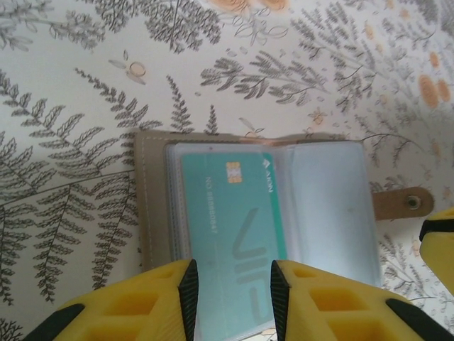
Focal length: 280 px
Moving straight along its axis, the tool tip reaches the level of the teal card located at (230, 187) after 53 millimetres.
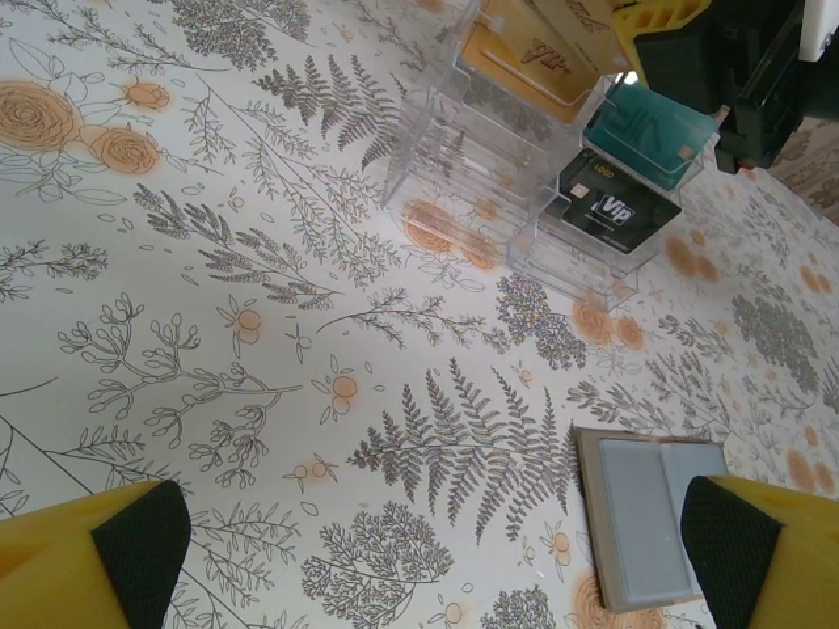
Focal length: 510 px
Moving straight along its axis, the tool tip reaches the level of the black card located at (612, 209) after 283 millimetres.
